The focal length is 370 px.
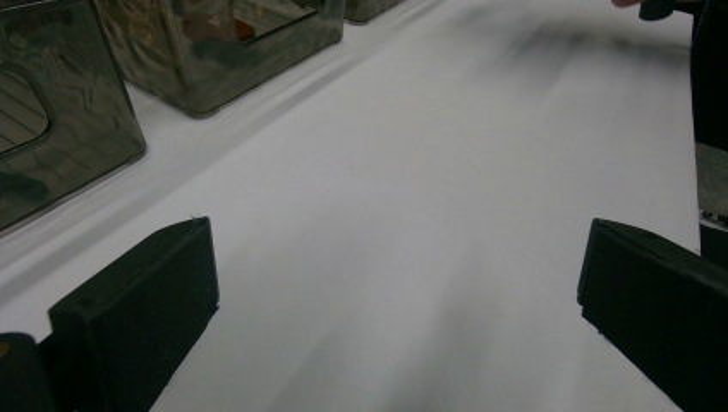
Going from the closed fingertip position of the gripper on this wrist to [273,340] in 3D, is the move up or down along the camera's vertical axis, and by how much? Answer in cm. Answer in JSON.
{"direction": "down", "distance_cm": 4.2}

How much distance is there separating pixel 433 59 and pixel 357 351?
0.800 ft

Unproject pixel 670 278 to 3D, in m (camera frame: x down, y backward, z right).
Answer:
(0.013, -0.064, 0.053)

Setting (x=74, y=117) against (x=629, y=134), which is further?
(x=629, y=134)

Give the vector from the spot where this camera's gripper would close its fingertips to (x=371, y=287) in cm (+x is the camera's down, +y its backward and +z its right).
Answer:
(2.6, -4.2, -0.6)

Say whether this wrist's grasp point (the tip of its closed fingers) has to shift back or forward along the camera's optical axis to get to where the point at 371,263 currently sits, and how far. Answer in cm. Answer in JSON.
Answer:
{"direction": "forward", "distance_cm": 5.0}

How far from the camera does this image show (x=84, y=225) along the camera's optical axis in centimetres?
16.1

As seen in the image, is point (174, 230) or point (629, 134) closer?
point (174, 230)

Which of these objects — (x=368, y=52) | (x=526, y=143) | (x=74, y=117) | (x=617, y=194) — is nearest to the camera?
(x=74, y=117)

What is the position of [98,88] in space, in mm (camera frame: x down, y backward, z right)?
(-51, -159, -114)

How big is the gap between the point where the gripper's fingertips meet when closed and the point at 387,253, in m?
0.056

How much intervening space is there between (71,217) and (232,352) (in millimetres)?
100

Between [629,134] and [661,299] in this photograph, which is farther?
[629,134]

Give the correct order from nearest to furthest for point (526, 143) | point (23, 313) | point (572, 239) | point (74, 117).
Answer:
point (23, 313) < point (74, 117) < point (572, 239) < point (526, 143)

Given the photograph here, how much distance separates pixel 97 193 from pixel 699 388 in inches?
8.52

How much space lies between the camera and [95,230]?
0.160m

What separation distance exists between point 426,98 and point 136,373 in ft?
0.776

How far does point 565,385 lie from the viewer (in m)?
0.136

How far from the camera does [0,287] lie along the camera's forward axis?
0.139m

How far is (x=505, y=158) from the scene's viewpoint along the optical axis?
8.75 inches

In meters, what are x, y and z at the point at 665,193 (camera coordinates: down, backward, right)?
(-0.008, -0.216, 0.176)

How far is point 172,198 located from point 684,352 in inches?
7.36

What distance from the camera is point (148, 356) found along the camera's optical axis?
0.064 meters

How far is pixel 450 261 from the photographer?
168 millimetres

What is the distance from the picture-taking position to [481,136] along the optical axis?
0.235 m

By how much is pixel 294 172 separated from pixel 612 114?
0.771 feet

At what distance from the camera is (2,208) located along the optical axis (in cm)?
15.0
